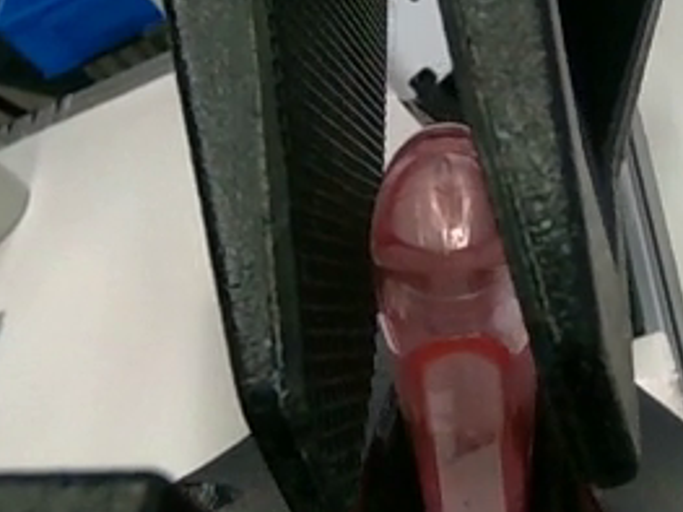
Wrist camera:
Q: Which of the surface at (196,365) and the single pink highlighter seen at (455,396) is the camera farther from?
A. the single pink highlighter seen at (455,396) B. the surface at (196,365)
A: B
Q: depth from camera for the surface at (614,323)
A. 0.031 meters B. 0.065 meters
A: B
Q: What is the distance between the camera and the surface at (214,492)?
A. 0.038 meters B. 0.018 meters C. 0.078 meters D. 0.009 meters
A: C
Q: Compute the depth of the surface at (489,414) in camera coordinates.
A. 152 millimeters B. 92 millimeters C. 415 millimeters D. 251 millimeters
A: B
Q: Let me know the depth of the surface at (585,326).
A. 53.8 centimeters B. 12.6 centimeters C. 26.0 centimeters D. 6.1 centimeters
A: D
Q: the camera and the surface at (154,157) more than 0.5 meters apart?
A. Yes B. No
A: A
